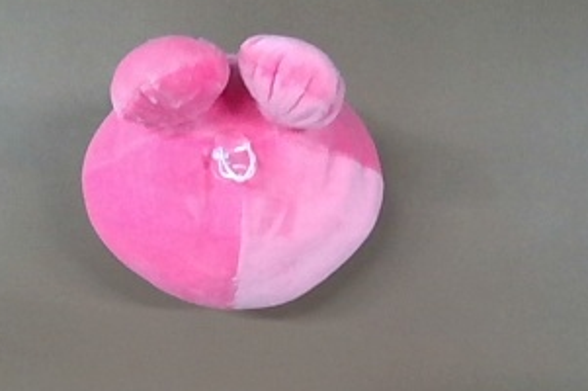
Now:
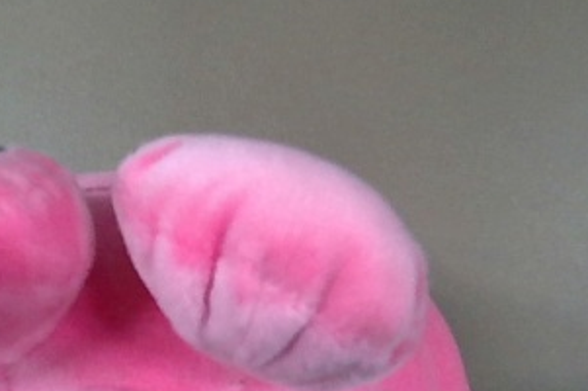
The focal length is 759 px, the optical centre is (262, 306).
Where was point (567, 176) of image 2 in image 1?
[446, 68]
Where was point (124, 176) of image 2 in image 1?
[243, 49]
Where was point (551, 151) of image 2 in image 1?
[438, 54]
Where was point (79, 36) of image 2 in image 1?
out of view
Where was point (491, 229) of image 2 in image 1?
[404, 97]
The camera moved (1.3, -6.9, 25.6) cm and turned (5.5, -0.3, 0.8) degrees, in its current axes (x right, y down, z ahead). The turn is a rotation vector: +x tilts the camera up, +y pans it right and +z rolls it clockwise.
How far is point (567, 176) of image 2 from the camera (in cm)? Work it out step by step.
Match in image 1: (446, 68)
Lens distortion: small
With the camera's turn undone = (446, 68) rotated by (-5.5, 0.3, -0.8) degrees = (443, 143)
Shift in x = 443 - 567 = -124 px
Pixels from centre = 443 - 262 = 181 px
Depth = (focal length * move right - pixels from centre * move ahead) / shift = (759 * 1.3 - 181 * 25.6) / (-124) = (986.7 - 4633.6) / (-124) = -3646.9 / (-124) = 29.4 cm
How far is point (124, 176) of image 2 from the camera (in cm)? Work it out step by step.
Match in image 1: (243, 49)
Lens distortion: small
With the camera's turn undone = (243, 49) rotated by (-5.5, 0.3, -0.8) degrees = (244, 128)
Shift in x = 244 - 124 = 120 px
Pixels from centre = 244 - 262 = -18 px
Depth = (focal length * move right - pixels from centre * move ahead) / shift = (759 * 1.3 - (-18) * 25.6) / 120 = (986.7 - (-460.8)) / 120 = 1447.5 / 120 = 12.1 cm
